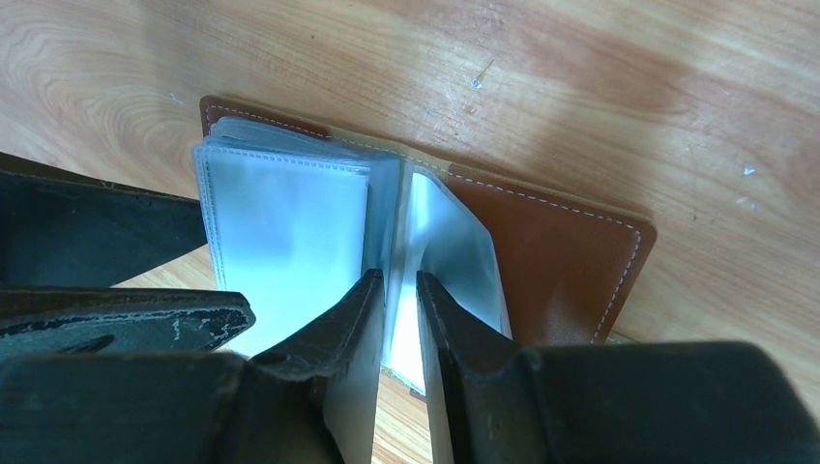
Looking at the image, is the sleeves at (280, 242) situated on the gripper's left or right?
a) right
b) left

b

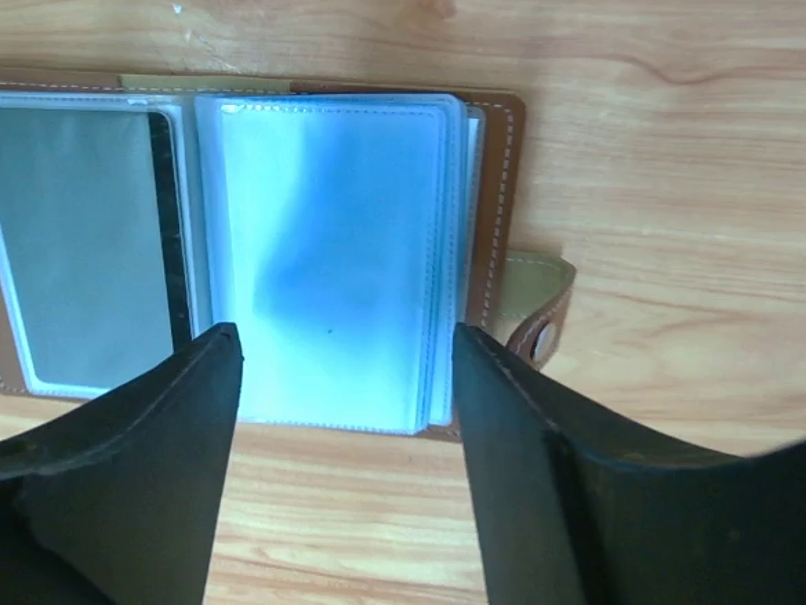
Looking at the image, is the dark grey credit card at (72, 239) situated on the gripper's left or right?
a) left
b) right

a

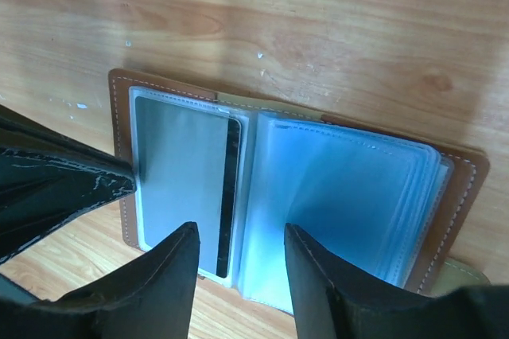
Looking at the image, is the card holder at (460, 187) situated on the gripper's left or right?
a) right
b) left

a

